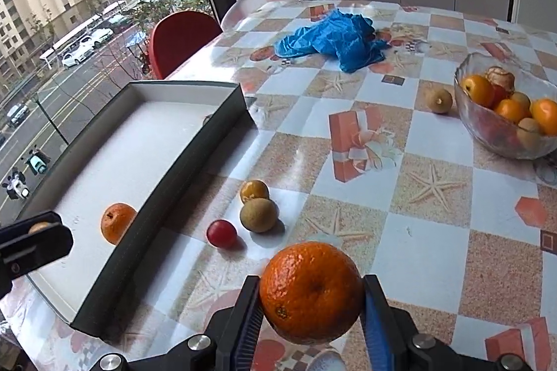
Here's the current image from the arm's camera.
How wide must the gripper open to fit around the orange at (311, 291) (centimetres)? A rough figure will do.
Roughly 4 centimetres
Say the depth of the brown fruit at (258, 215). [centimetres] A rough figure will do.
Roughly 21 centimetres
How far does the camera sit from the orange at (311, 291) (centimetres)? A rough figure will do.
Roughly 10 centimetres
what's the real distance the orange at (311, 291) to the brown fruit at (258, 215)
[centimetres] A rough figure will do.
Roughly 12 centimetres
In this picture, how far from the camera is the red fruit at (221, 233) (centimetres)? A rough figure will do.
Roughly 21 centimetres
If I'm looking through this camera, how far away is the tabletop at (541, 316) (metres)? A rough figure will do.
Roughly 0.15 metres
